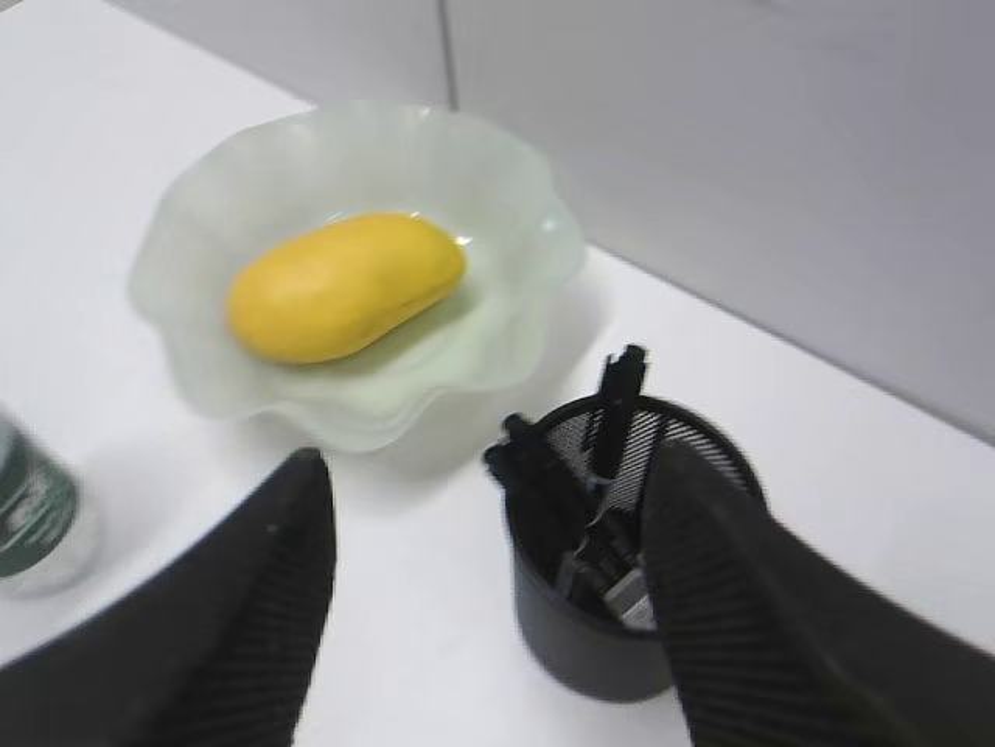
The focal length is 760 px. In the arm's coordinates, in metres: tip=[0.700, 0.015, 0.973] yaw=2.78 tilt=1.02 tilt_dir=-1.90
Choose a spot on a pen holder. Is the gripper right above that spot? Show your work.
Pen holder: at (607, 660)
Where the gripper would land: (511, 711)
Offset right in the picture: about 0.031 m
Offset up in the picture: about 0.004 m
Picture right, in the arm's axes = (cos(yaw), sin(yaw)) = (cos(2.78), sin(2.78)) = (-0.935, 0.354)
Picture up, in the arm's axes = (-sin(yaw), cos(yaw)) = (-0.354, -0.935)
Move = offset right * picture right + offset up * picture up = 0.031 * (-0.935, 0.354) + 0.004 * (-0.354, -0.935) = (-0.030, 0.007) m
Goal = tip + move = (0.700, 0.015) + (-0.030, 0.007) = (0.670, 0.022) m
Distance to move = sqrt((-0.030)^2 + 0.007^2) = 0.031 m
Lined up (within 0.02 m)? 0.031 >= 0.02, so no
